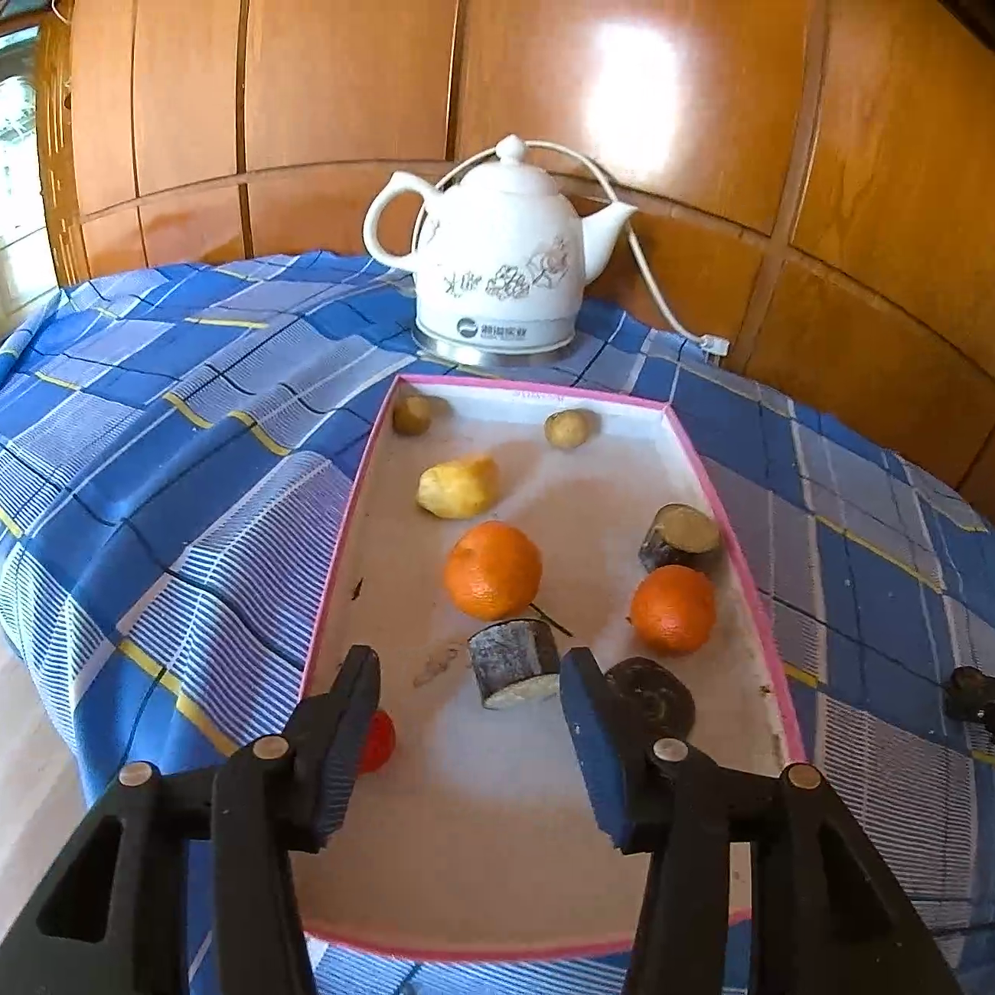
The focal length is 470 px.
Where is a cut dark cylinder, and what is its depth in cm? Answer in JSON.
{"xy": [514, 663], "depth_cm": 16.3}
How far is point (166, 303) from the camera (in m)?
0.51
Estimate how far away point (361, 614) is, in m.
0.21
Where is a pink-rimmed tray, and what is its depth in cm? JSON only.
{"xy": [732, 536], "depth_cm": 21.6}
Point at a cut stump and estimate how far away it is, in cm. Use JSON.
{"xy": [680, 536], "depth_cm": 21.7}
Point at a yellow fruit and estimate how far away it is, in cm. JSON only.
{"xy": [458, 487], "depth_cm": 23.5}
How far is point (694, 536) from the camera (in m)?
0.22
